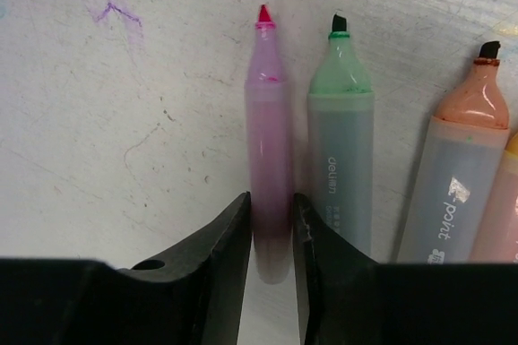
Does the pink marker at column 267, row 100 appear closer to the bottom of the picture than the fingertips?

No.

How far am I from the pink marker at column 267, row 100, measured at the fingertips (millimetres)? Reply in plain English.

It measures 54 mm.

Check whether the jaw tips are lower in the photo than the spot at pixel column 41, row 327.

No.

